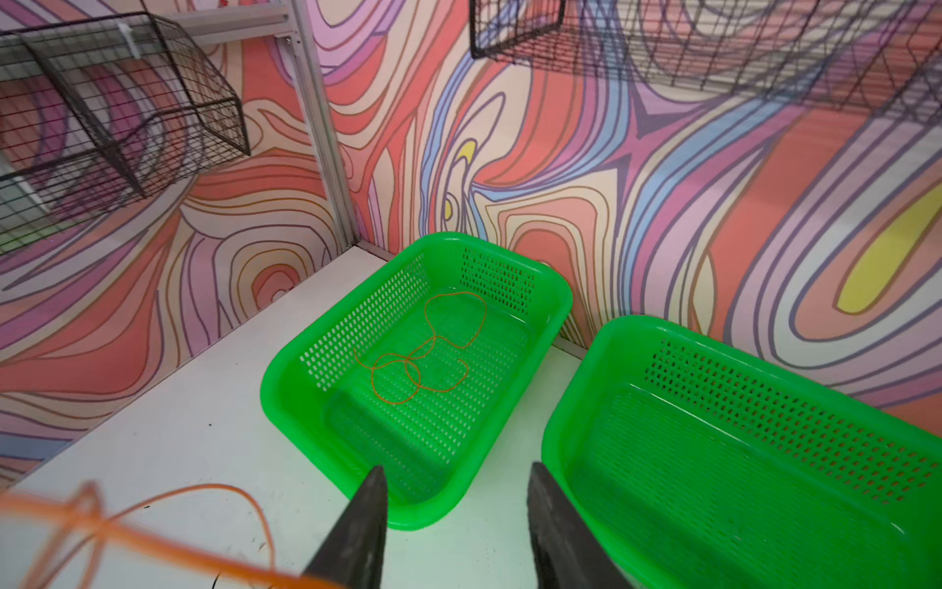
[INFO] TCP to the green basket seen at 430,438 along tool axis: 23.2 centimeters
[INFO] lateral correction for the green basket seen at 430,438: left
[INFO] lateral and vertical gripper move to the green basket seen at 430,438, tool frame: left 2.5 centimeters, down 25.2 centimeters
